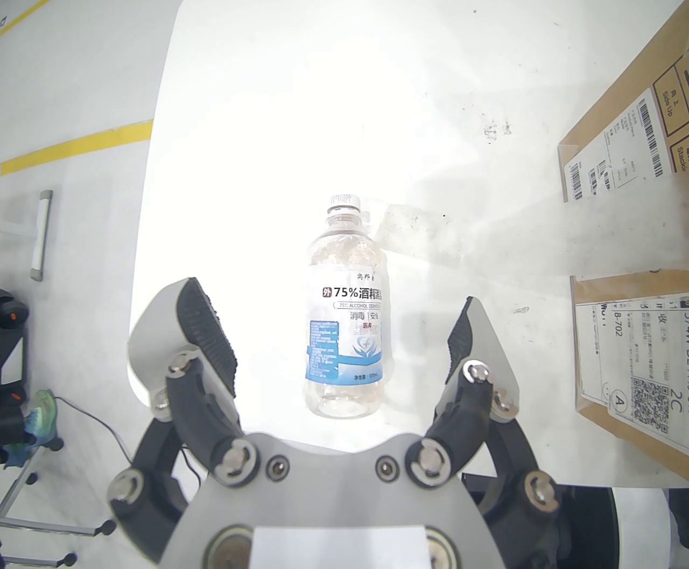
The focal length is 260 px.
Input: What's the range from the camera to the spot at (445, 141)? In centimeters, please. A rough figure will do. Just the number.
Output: 24
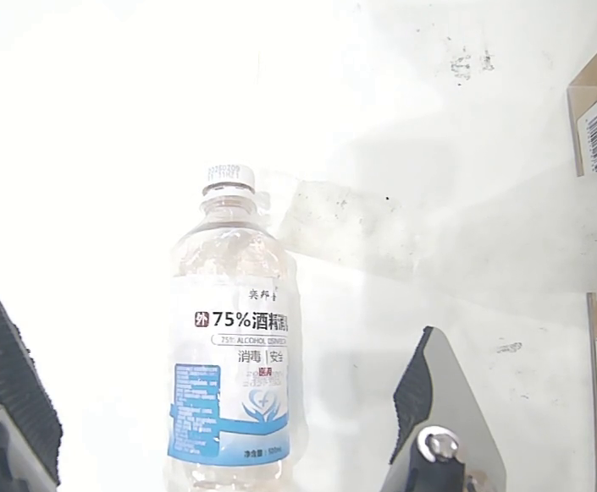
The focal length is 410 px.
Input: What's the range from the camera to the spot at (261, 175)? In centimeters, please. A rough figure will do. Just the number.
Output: 27
